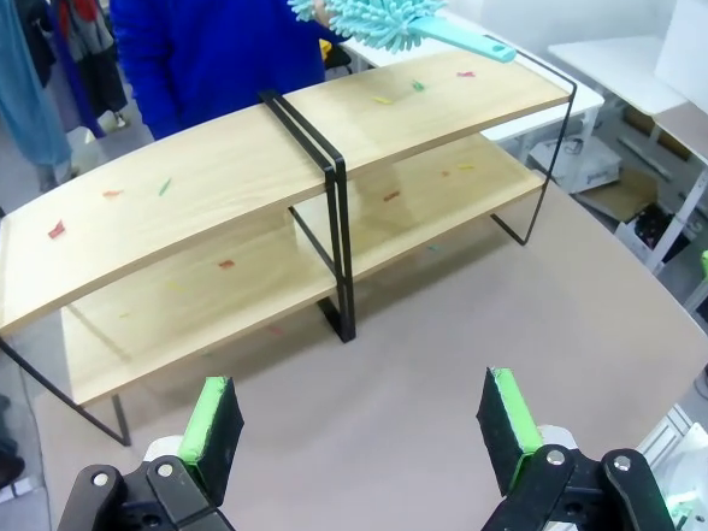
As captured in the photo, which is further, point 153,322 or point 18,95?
point 18,95

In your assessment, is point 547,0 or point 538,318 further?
point 547,0

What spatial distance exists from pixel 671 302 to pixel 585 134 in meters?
1.247

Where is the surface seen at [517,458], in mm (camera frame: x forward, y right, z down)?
(99, 42, 49)

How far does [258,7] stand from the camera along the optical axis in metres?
0.713

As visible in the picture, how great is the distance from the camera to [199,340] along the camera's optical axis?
53.9 cm

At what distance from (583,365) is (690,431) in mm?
377

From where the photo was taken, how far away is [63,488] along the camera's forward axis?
1.764 feet

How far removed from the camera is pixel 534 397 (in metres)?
0.639

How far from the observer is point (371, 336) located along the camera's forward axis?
0.719 meters

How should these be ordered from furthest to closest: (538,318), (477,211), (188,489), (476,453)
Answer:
(538,318), (477,211), (476,453), (188,489)

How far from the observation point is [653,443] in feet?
2.325

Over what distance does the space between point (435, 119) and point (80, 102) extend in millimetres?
2669

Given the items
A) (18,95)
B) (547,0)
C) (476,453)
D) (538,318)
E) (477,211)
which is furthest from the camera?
(18,95)

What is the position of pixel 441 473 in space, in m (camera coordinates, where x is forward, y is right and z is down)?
(0.574, 0.126, 0.300)

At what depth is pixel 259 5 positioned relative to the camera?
711 millimetres

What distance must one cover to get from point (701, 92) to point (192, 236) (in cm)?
205.1

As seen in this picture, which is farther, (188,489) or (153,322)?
(153,322)

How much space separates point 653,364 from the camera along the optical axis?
655mm

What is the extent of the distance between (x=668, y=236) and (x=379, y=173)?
1.575 meters

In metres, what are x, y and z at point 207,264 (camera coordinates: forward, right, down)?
(0.619, -0.215, -0.002)

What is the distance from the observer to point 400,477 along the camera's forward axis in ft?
1.883

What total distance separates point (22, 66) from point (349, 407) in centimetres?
250.3
